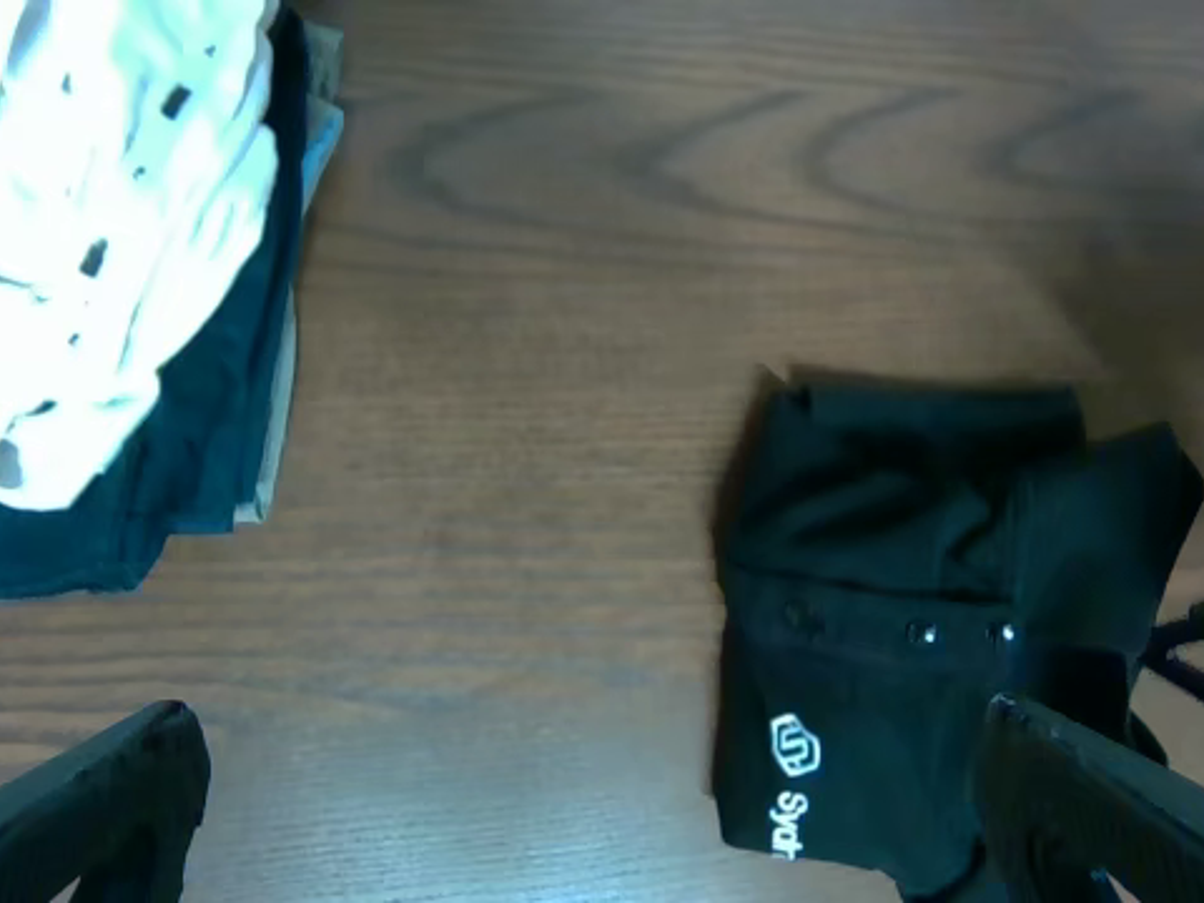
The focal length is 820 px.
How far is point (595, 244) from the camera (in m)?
0.399
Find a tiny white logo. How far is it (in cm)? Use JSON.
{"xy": [793, 741], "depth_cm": 35.3}
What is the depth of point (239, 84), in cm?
26.4
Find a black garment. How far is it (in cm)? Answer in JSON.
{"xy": [949, 550], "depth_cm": 35.0}
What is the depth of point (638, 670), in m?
0.371
